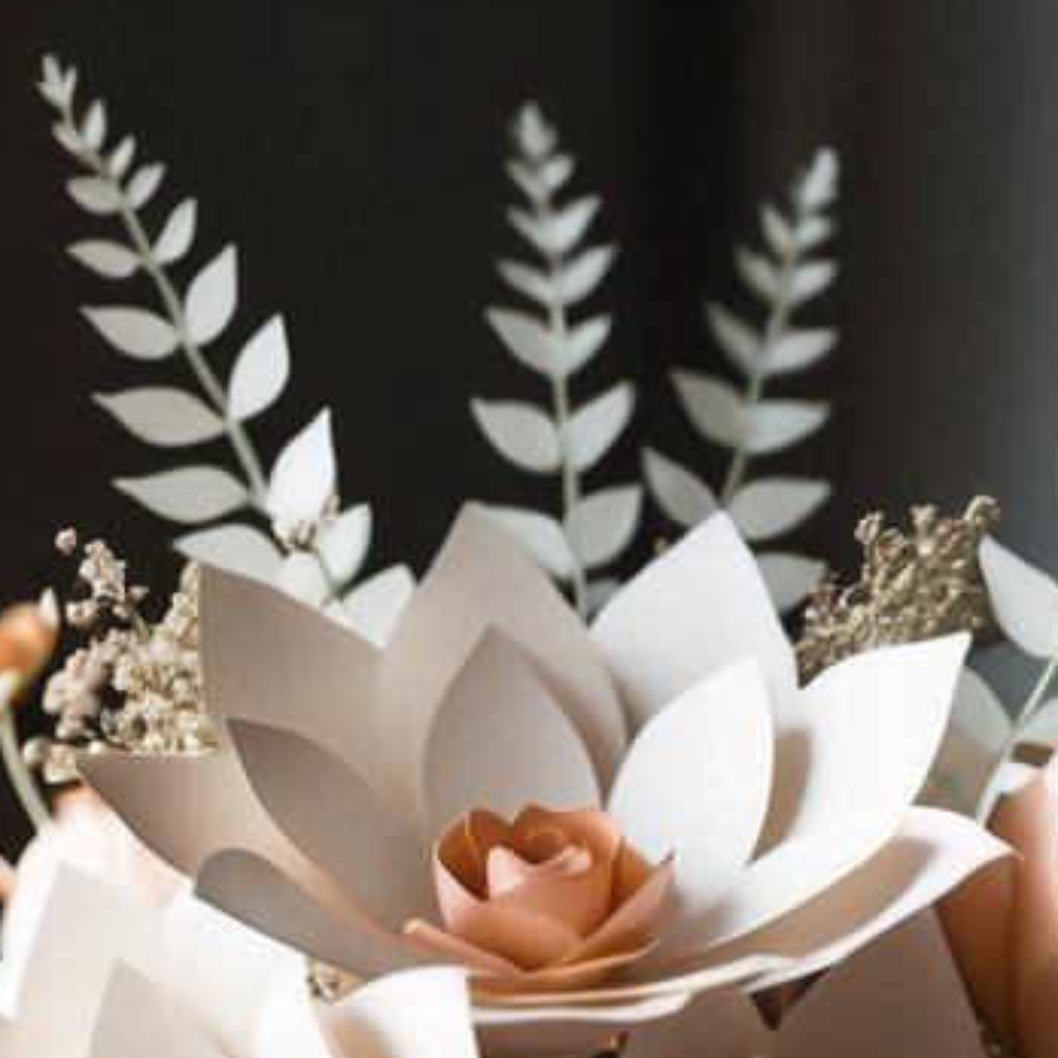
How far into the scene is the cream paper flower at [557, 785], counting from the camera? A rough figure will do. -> roughly 1.3m
